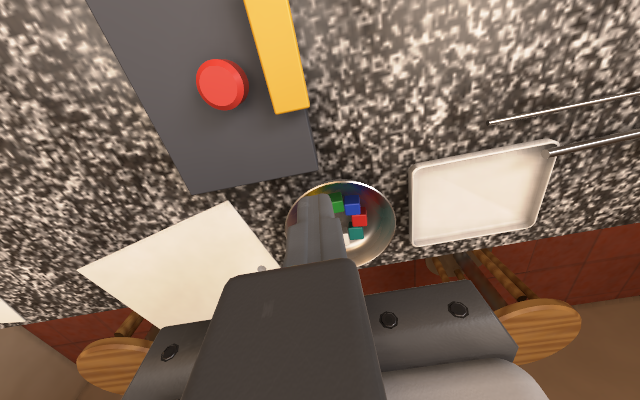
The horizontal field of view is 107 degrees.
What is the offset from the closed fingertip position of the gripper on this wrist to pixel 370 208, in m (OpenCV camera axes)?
(0.064, 0.002, 0.138)

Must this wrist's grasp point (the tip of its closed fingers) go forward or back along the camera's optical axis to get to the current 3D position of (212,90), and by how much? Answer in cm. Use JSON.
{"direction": "forward", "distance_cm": 2.6}

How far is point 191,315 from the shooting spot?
402 millimetres

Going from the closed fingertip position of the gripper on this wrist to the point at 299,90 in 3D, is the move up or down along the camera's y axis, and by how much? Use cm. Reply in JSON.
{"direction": "up", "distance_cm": 9.6}

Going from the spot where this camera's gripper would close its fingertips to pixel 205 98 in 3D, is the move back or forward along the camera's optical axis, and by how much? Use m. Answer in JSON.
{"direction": "forward", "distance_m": 0.030}

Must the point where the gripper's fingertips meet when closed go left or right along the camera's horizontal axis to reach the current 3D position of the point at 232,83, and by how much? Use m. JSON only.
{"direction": "left", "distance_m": 0.065}

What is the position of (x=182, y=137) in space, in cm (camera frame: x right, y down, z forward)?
(-12.9, -5.9, 22.5)

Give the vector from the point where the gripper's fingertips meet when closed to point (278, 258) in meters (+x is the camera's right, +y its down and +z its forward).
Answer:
(-0.058, 0.076, 0.189)

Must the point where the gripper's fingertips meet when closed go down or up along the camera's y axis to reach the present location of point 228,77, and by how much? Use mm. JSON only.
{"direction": "up", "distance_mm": 100}

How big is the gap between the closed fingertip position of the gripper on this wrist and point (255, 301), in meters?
0.110

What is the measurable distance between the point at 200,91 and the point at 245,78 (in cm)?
3.6

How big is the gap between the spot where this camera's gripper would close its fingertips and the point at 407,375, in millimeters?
112

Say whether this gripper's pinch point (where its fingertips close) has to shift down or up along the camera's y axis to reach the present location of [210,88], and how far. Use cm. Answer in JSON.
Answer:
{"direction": "up", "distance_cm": 9.4}

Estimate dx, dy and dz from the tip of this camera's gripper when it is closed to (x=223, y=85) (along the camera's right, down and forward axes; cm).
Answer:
(-7.2, -9.6, 2.5)

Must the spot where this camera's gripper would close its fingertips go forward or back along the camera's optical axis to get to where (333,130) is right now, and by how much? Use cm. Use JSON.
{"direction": "forward", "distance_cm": 9.9}

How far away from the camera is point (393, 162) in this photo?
10.94 inches

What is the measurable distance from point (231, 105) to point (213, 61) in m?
0.031

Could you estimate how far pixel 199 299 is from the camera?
38.2 centimetres

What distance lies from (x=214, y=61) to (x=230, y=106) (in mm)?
32

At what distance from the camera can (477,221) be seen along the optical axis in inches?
12.67
